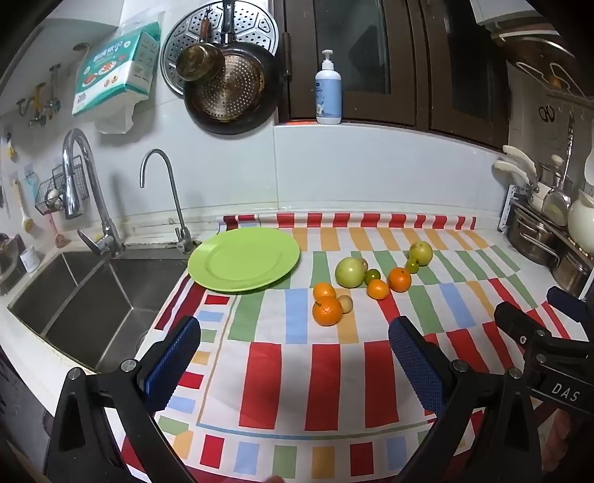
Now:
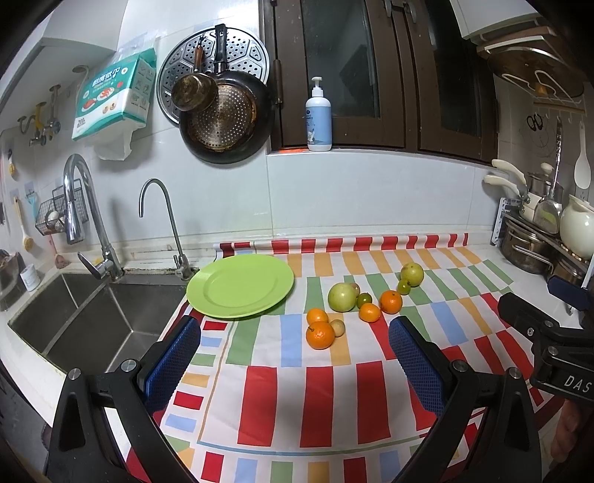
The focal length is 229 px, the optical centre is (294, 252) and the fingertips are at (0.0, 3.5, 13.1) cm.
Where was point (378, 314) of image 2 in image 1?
[386, 291]
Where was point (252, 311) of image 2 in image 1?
[256, 284]
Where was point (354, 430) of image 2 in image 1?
[361, 413]
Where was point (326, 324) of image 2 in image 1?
[333, 299]
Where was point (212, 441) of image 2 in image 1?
[212, 423]
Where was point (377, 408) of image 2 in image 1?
[385, 390]
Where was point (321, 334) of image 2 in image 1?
[329, 310]
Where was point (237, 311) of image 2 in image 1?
[240, 285]
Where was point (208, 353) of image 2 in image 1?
[209, 328]
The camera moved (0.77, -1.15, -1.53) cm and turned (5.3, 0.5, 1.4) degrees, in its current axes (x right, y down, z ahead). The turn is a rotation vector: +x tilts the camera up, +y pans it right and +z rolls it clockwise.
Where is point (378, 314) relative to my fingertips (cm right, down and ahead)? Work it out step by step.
In image 1: (386, 291)
Lens distortion: small
Corrected for the turn = (386, 291) rotated by (-5.3, -0.5, -1.4) degrees = (387, 311)
Parallax in x = 387 - 378 = 9 px, too small to triangulate
Estimated depth ≈ 34.0 cm
Right of the camera ≈ 13.5 cm
Down from the camera ≈ 9.9 cm
Offset = (right, down, depth) - fingertips = (13.5, 9.9, 34.0) - (0.0, 3.5, 13.1) = (13.5, 6.4, 20.9) cm
Between the fingers? no
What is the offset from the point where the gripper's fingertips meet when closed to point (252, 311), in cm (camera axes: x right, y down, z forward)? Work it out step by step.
In image 1: (256, 284)
Lens distortion: small
Corrected for the turn = (256, 284) rotated by (-5.3, -0.5, -1.4) degrees = (254, 307)
Parallax in y = 307 - 311 = -4 px, too small to triangulate
Estimated depth ≈ 36.6 cm
Right of the camera ≈ -6.9 cm
Down from the camera ≈ 9.7 cm
Offset = (right, down, depth) - fingertips = (-6.9, 9.7, 36.6) - (0.0, 3.5, 13.1) = (-6.9, 6.2, 23.5) cm
Between the fingers? no
